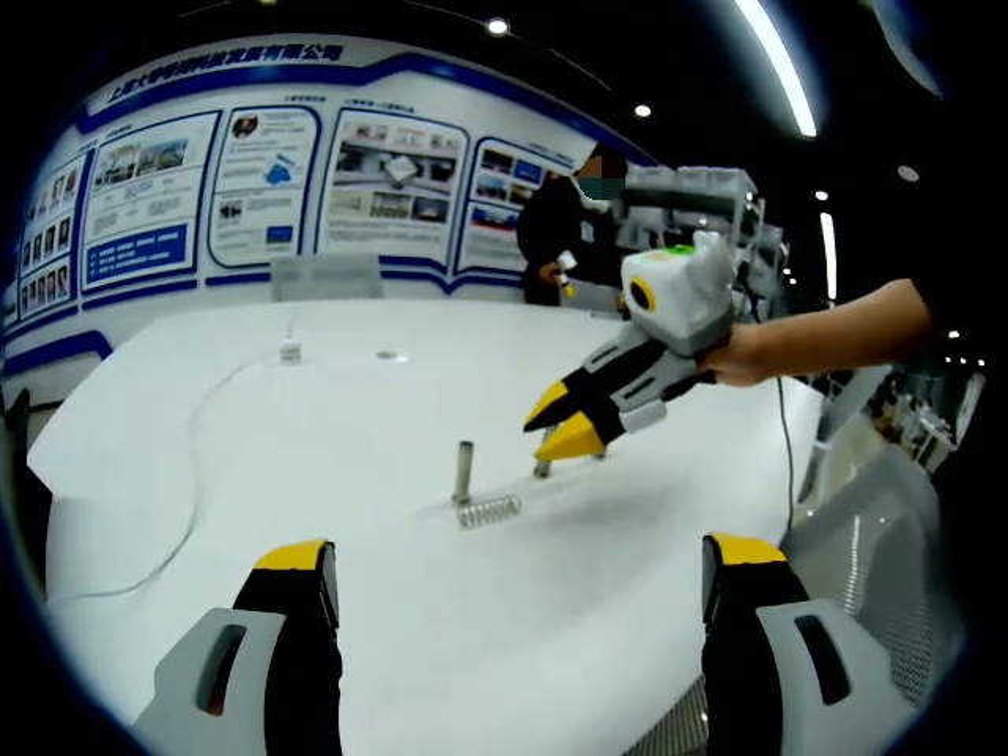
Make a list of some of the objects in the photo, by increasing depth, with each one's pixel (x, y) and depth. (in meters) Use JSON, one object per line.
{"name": "metal cylinder", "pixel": [462, 496], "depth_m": 0.262}
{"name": "metal spring", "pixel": [503, 507], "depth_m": 0.264}
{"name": "white mesh chair", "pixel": [350, 276], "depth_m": 1.040}
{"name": "blue white poster", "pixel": [392, 181], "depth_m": 1.789}
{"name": "blue white poster", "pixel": [504, 177], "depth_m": 2.192}

